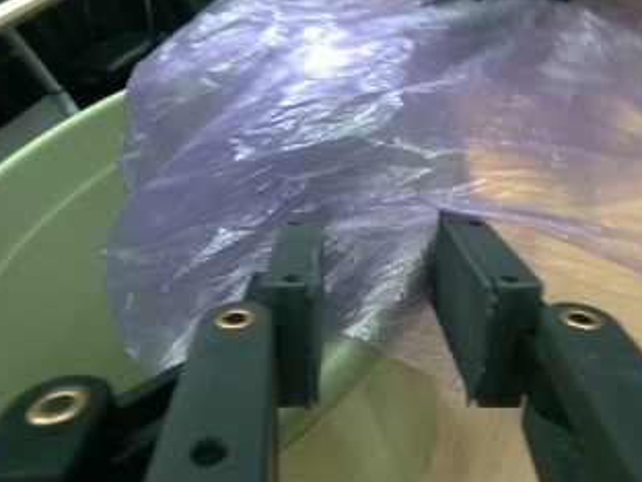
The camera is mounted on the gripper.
What's the depth of the point at (19, 196) in this frame? Use centimetres. Round it.
Answer: 22
What's the depth of the point at (307, 307) in this frame? Use centimetres. Round it.
Answer: 8
What's the depth of the point at (99, 27) in this frame? Use centimetres. Round it.
Answer: 207
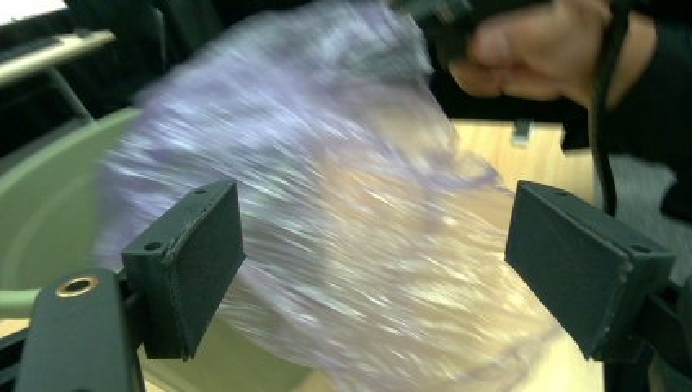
What's the depth of the point at (35, 368) in this frame? Use centimetres. Round it.
Answer: 4
What's the depth of the point at (617, 244) in this frame? Use centimetres. Round it.
Answer: 7
What's the depth of the point at (87, 374) in this frame? Use centimetres. Round it.
Answer: 4
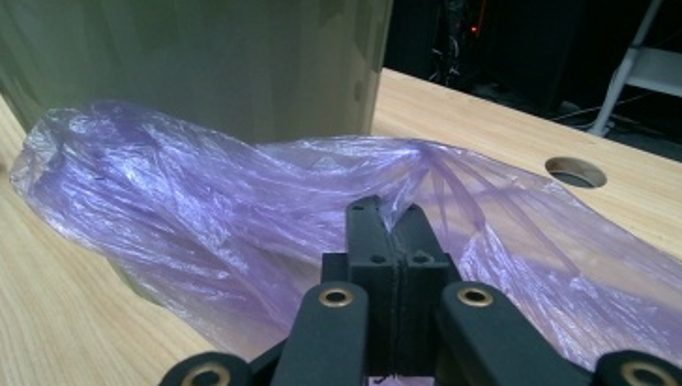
What's the depth of the point at (561, 45) in this frame? Use centimetres. Round it.
Answer: 150
What's the depth of the point at (25, 38) in this frame? Use centimetres. Round it.
Answer: 13
What's the depth of the point at (240, 261) in this frame? Use centimetres. Round it.
Answer: 12
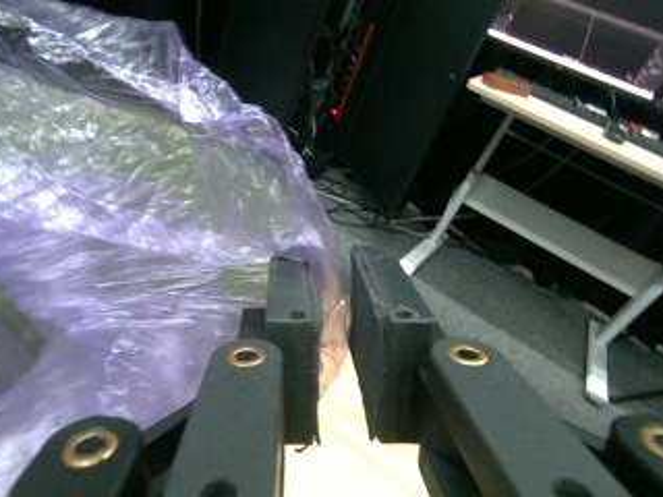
What's the depth of the point at (556, 247) in this frame? Use centimetres. Round it.
Answer: 182
What's the depth of the point at (531, 224) in this frame? Use centimetres. Round it.
Answer: 184
What's the depth of the point at (454, 96) in this frame? Use centimetres. Round it.
Answer: 153
